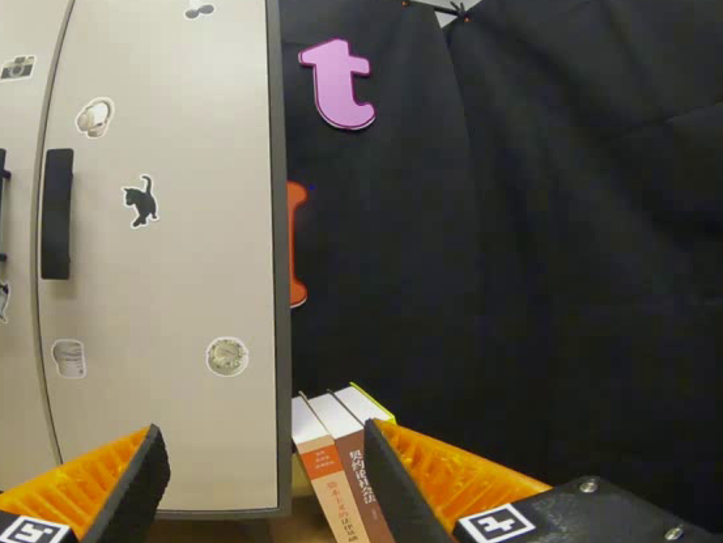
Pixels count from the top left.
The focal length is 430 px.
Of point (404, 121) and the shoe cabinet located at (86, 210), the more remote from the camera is point (404, 121).
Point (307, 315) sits 35 inches from the camera.
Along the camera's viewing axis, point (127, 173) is 14 inches out.
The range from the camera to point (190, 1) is 15 inches.
